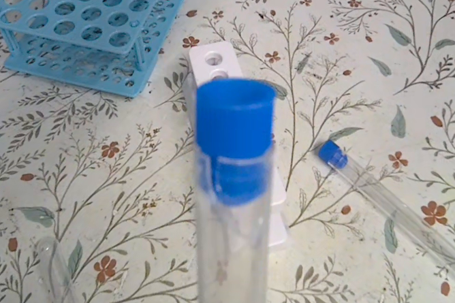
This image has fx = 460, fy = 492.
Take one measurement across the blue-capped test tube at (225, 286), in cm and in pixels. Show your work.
Actual size ≈ 1.2 cm
Opposite edges: (198, 286), (265, 288)
Size in pixels = √((265 − 198)² + (288 − 286)²) = 67 px
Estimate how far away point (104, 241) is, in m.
0.32
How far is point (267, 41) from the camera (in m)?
0.44
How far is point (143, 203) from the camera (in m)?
0.34
